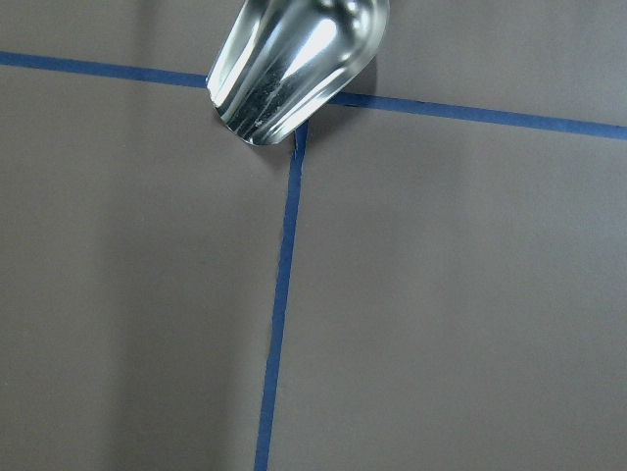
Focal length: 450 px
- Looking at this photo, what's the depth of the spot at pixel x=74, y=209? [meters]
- 0.349 m
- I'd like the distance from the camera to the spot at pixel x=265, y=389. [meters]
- 0.350 m
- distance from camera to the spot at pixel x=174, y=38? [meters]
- 0.350 m
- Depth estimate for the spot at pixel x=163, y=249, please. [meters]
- 0.350 m
